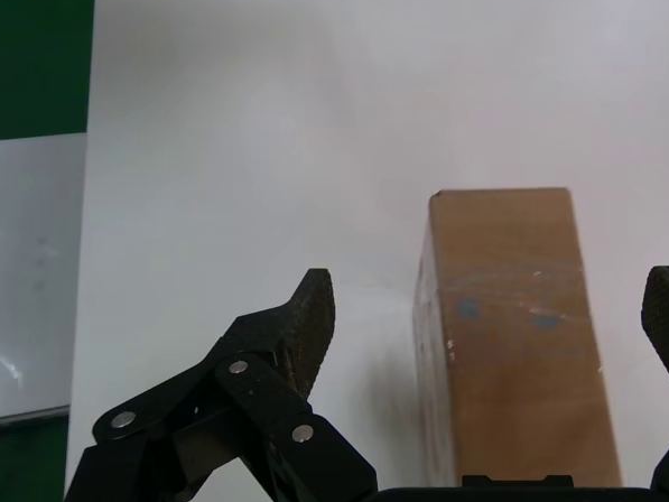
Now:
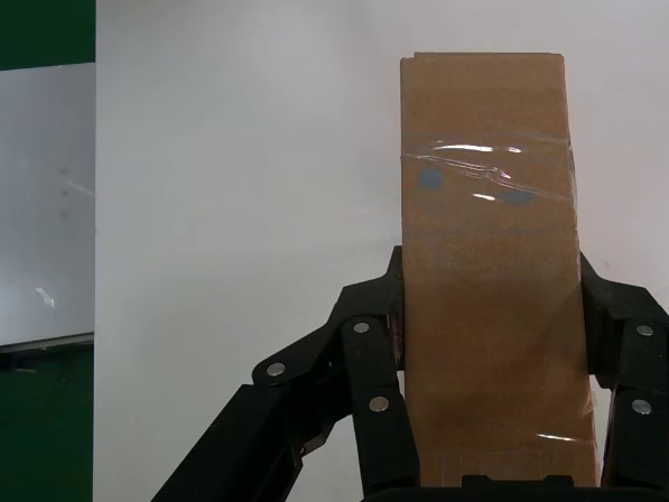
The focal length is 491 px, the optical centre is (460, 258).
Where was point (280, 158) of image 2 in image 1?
[271, 239]
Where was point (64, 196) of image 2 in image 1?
[44, 265]
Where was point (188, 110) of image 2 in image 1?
[183, 194]
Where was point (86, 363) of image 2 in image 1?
[52, 436]
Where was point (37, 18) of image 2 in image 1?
[26, 88]
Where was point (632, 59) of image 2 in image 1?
[600, 143]
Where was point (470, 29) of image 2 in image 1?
[450, 117]
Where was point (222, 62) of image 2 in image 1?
[216, 148]
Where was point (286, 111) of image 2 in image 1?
[277, 194]
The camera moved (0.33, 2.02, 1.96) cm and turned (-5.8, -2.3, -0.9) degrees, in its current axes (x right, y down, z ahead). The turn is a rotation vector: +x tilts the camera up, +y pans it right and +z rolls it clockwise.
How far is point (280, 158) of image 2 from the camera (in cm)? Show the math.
In image 1: (271, 239)
Lens distortion: small
With the camera's turn undone = (271, 239) rotated by (5.8, 2.3, 0.9) degrees = (292, 187)
Parallax in y = 187 - 158 = 29 px
Pixels from centre = 187 - 258 = -71 px
Depth = (focal length * move down - pixels from centre * move ahead) / parallax = (491 * 2.02 - (-71) * 1.96) / 29 = (991.82 - (-139.16)) / 29 = 1130.98 / 29 = 39.0 cm
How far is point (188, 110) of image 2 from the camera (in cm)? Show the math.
In image 1: (183, 194)
Lens distortion: small
With the camera's turn undone = (183, 194) rotated by (5.8, 2.3, 0.9) degrees = (205, 140)
Parallax in y = 140 - 110 = 30 px
Pixels from centre = 140 - 258 = -118 px
Depth = (focal length * move down - pixels from centre * move ahead) / parallax = (491 * 2.02 - (-118) * 1.96) / 30 = (991.82 - (-231.28)) / 30 = 1223.1 / 30 = 40.8 cm
